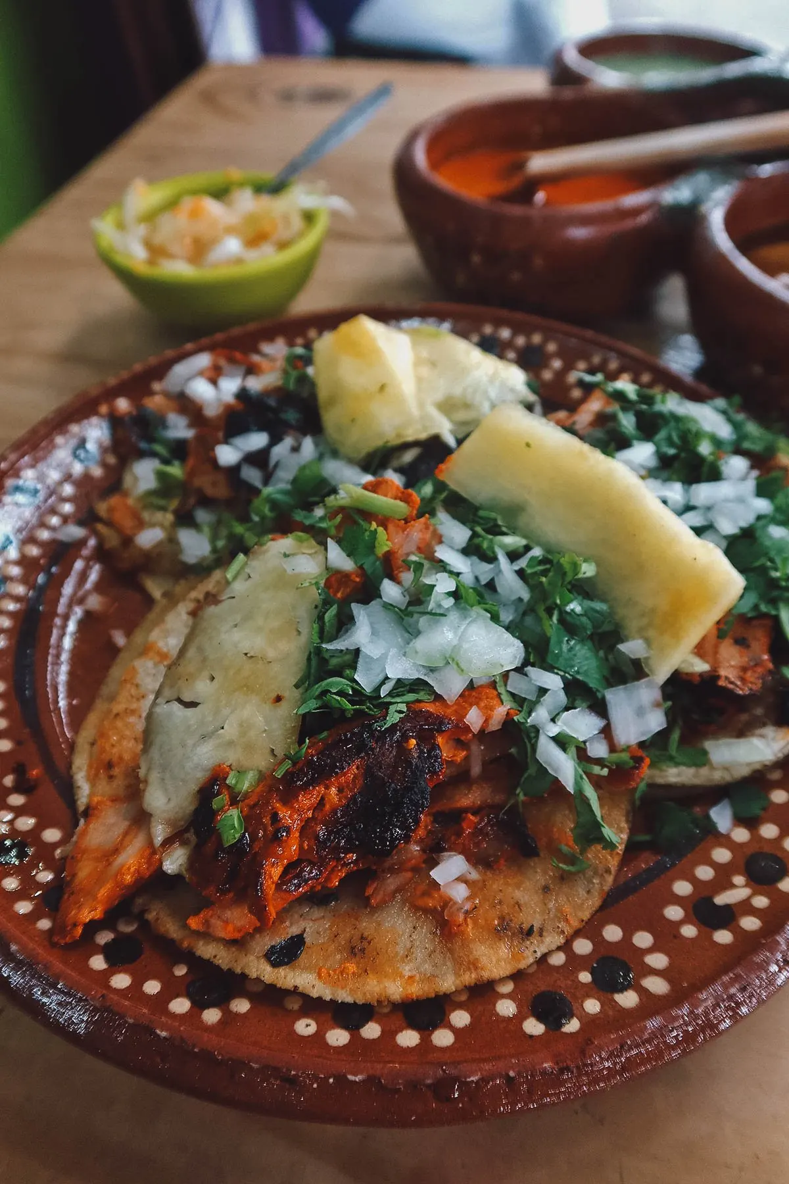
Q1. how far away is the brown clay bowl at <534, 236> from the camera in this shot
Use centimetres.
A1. Approx. 38.2 cm

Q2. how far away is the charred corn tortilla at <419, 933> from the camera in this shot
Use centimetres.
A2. Approx. 24.9 cm

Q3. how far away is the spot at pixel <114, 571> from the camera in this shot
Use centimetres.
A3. Approx. 32.1 cm

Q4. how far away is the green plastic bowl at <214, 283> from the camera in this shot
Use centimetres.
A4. Approx. 38.3 cm

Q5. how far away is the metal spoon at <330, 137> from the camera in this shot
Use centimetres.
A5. Approx. 46.1 cm

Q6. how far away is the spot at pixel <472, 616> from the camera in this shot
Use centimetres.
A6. Approx. 26.6 cm

